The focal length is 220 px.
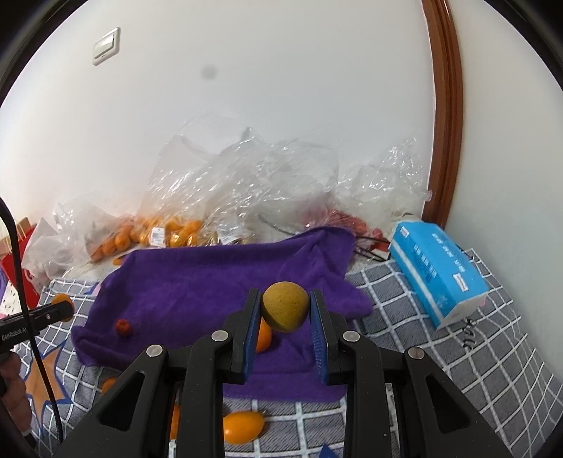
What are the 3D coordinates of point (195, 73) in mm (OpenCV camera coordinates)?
(-179, -330, 309)

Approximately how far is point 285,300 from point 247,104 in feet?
1.292

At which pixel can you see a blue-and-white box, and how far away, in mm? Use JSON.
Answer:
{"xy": [436, 271], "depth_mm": 211}

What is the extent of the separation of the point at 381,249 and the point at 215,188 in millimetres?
316

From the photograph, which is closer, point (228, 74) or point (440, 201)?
point (228, 74)

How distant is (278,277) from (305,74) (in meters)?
0.380

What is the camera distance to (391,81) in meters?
0.334

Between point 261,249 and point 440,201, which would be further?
point 440,201

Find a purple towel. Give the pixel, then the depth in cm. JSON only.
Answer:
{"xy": [218, 282], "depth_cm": 30.7}

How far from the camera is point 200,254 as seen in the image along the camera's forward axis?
0.327 m

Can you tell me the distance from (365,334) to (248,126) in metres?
0.404

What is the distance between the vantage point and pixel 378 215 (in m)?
0.388

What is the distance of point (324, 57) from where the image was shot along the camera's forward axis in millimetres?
310

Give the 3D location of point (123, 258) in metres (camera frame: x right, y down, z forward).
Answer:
(-0.348, 0.039, 0.368)

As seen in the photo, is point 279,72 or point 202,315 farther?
point 279,72

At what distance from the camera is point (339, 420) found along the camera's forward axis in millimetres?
142

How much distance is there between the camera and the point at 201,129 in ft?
1.231

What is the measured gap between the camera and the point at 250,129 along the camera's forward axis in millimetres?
386

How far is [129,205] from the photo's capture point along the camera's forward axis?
439 millimetres
